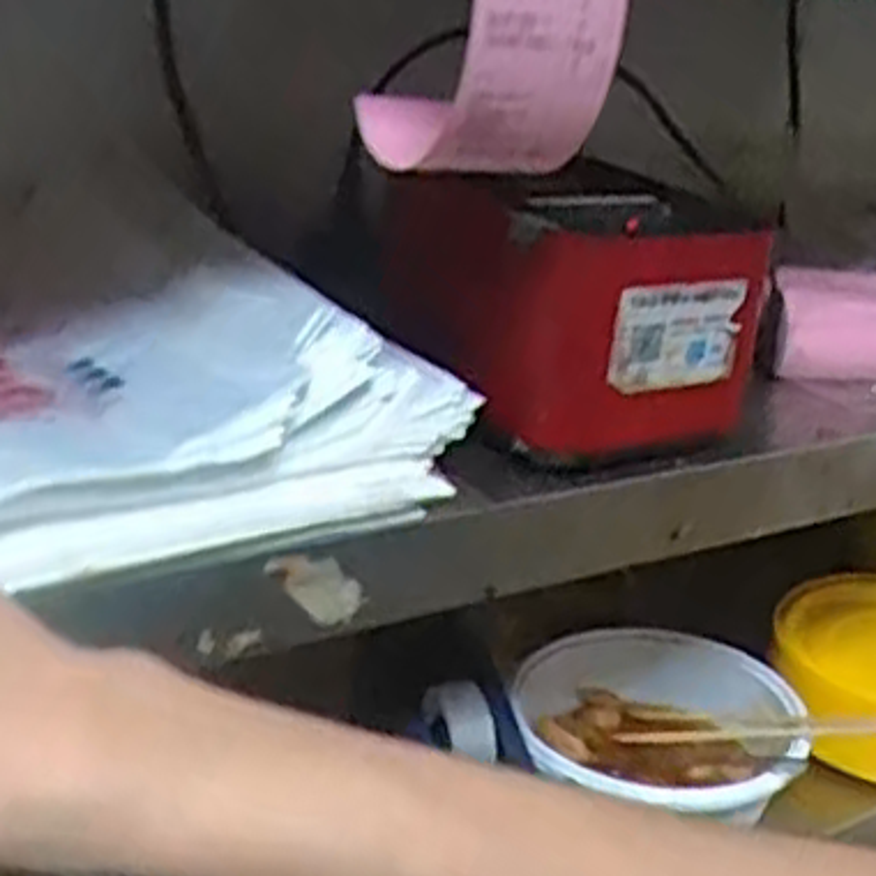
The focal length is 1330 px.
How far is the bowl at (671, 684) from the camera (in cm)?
75.0
